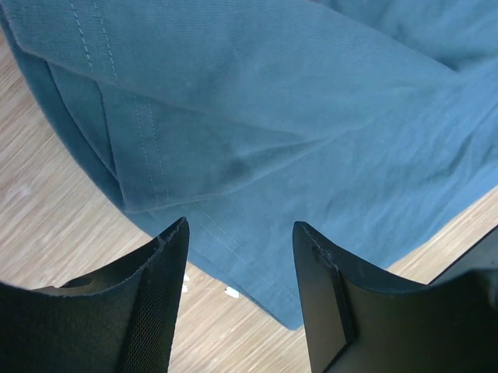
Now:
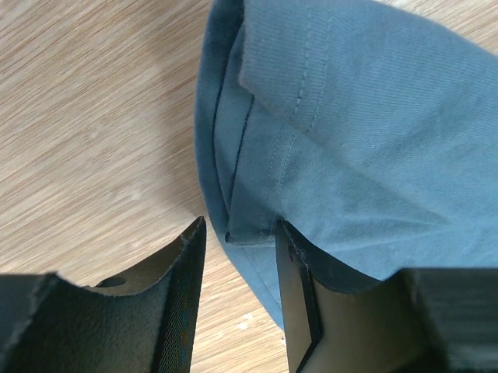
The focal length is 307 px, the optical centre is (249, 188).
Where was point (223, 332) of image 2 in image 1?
hidden
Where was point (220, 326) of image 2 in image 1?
hidden
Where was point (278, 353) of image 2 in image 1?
[228, 305]
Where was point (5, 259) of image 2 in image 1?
out of view
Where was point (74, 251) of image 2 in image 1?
out of view
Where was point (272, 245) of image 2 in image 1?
[174, 202]
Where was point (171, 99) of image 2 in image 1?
[21, 89]
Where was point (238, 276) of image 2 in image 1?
hidden
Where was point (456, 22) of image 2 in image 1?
out of view
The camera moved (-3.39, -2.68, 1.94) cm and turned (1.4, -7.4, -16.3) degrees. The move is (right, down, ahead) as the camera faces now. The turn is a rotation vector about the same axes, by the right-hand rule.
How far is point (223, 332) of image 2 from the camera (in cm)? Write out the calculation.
Match in image 1: hidden, so can't triangulate
Estimated depth ≈ 20.5 cm
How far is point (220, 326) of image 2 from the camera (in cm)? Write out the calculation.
Match in image 1: hidden, so can't triangulate
Estimated depth ≈ 20.1 cm
